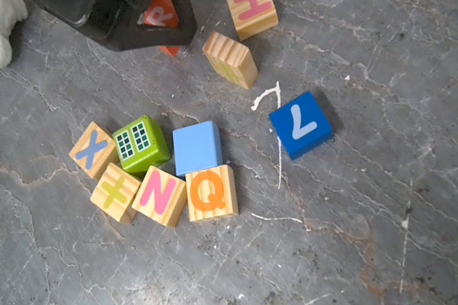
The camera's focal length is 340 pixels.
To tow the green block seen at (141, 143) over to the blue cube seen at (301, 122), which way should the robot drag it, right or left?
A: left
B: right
B
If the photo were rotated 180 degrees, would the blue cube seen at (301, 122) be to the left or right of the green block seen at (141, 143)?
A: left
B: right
A
